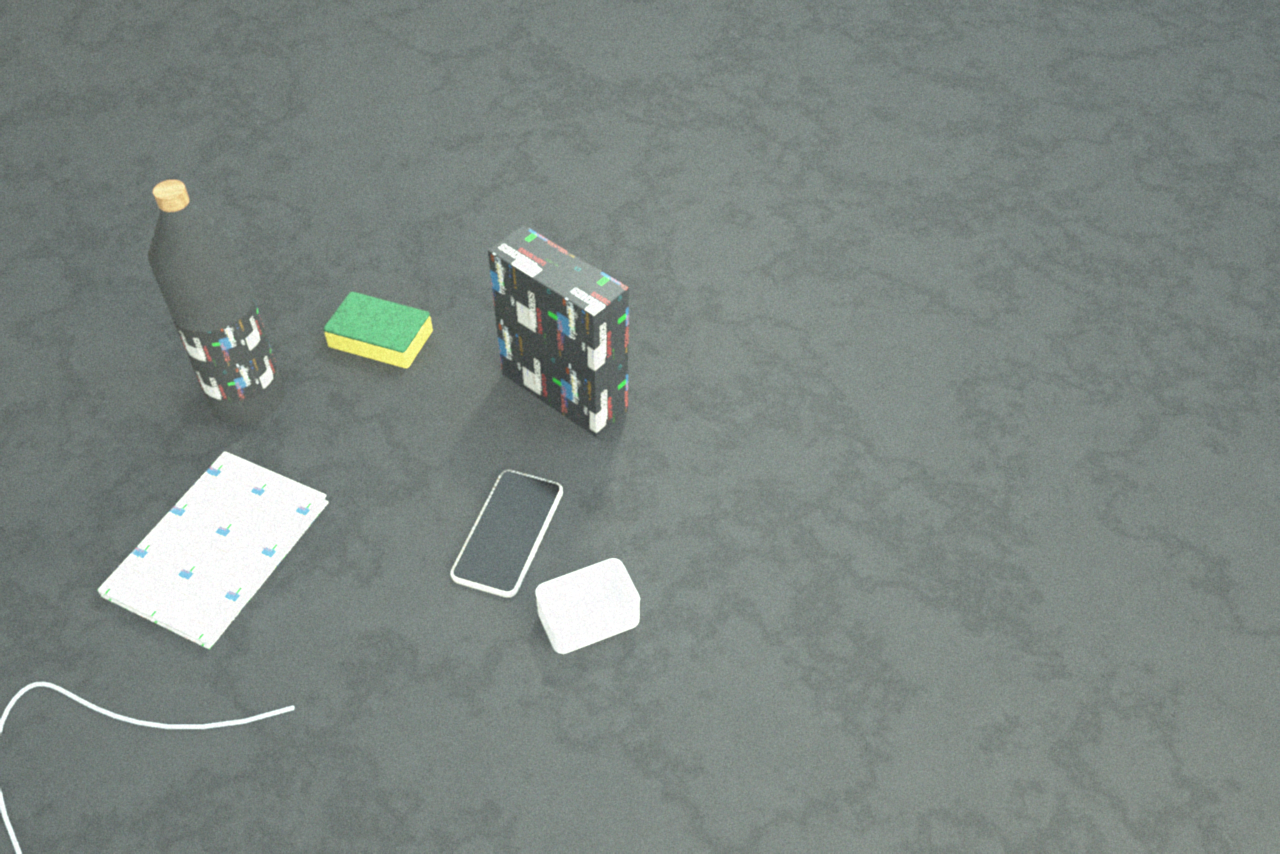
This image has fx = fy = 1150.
The camera is separated from the bottle at (213, 309) by 1.21 meters.
The camera is separated from the box at (561, 329) by 1.25 meters.
The camera is separated from the phone at (507, 533) by 1.25 meters.
The camera is separated from point (1206, 605) by 1.21 meters.
The camera is separated from point (214, 564) by 1.21 meters.
